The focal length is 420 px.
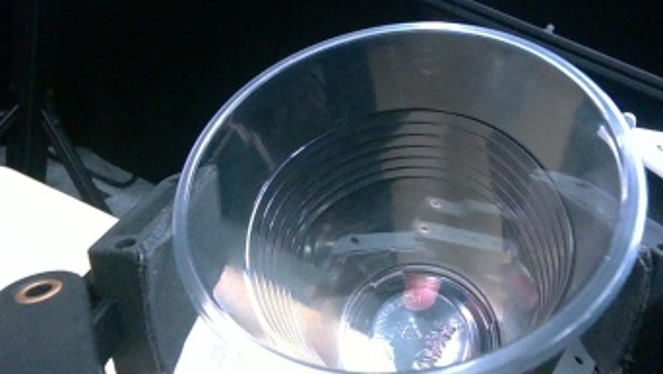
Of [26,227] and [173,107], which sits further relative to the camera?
[173,107]

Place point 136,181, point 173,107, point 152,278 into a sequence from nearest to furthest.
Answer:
point 152,278, point 173,107, point 136,181

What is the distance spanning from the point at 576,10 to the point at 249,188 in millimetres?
1307

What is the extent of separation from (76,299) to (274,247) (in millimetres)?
52

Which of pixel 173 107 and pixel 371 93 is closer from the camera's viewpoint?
pixel 371 93

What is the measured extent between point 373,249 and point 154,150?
1473mm

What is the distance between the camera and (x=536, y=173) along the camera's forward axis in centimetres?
9.5

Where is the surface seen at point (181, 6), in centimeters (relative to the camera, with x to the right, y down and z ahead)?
(-44.7, -53.7, 124.1)

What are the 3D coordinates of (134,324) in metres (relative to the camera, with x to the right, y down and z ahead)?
(-0.035, 0.025, 0.076)

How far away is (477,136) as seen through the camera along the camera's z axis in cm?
10.8

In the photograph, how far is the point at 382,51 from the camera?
100mm

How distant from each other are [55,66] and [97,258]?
4.780 ft

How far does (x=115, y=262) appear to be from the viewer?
0.072 metres

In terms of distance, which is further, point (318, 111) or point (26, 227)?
point (26, 227)

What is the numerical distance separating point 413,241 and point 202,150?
88mm

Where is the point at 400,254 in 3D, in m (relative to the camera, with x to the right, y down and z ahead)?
(0.024, 0.024, 0.150)

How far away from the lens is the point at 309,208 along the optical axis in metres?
0.124

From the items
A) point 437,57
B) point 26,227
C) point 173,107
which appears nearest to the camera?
point 437,57

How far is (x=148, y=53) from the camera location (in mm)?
1313

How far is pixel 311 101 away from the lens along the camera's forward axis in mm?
105

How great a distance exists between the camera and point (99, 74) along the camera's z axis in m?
1.367

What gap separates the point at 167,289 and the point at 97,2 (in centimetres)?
149.2

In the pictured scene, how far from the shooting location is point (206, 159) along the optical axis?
0.087m
